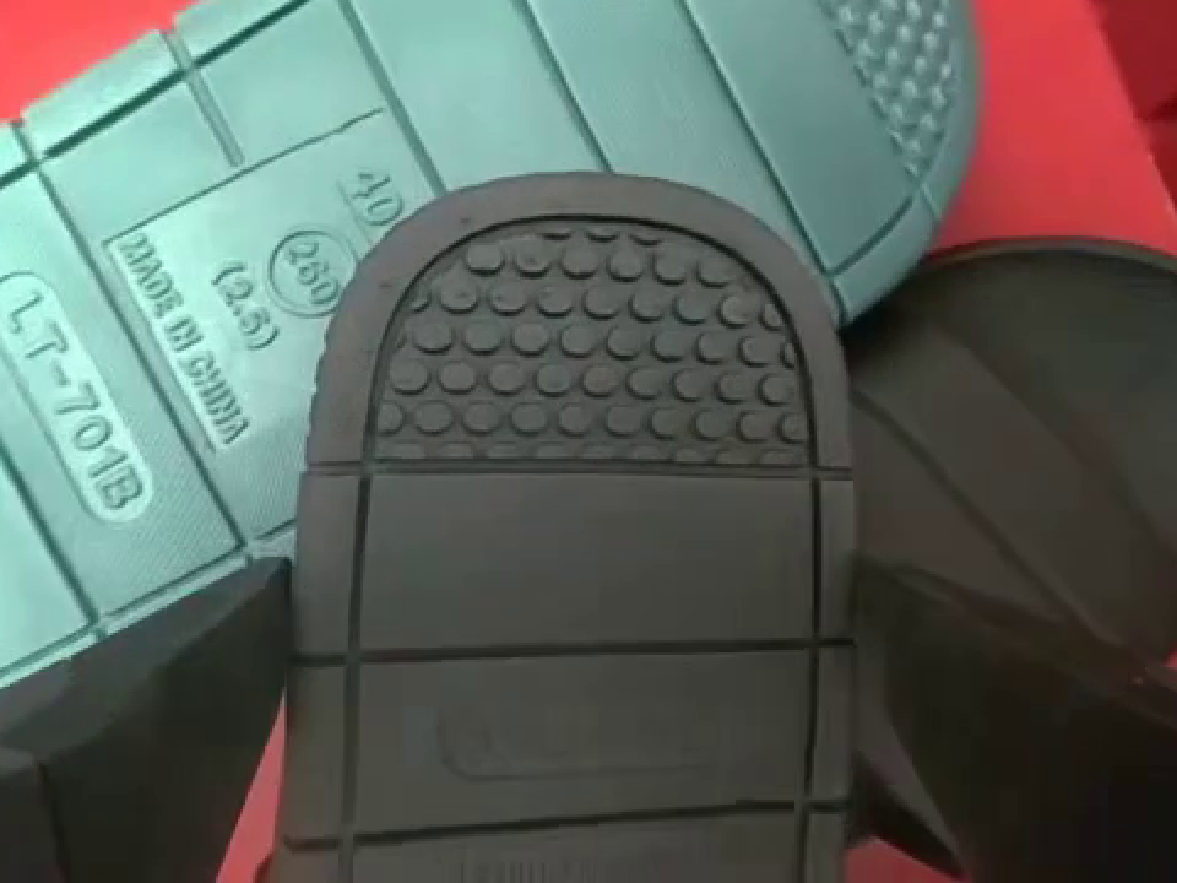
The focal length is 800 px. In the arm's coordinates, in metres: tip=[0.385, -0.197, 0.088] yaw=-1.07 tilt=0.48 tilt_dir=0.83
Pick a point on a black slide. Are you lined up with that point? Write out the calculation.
Black slide: at (570, 565)
Where the gripper would land: (591, 581)
Offset right in the picture ~ -0.002 m
Offset up in the picture ~ 0.002 m
Picture right, in the arm's axes = (cos(yaw), sin(yaw)) = (cos(-1.07), sin(-1.07)) = (0.480, -0.877)
Picture up, in the arm's axes = (-sin(yaw), cos(yaw)) = (0.877, 0.480)
Move = offset right * picture right + offset up * picture up = -0.002 * (0.480, -0.877) + 0.002 * (0.877, 0.480) = (0.001, 0.003) m
New position = tip + move = (0.385, -0.197) + (0.001, 0.003) = (0.386, -0.194) m
Distance to move = sqrt(0.001**2 + 0.003**2) = 0.003 m
Lined up (within 0.02 m)? 0.003 < 0.02, so yes
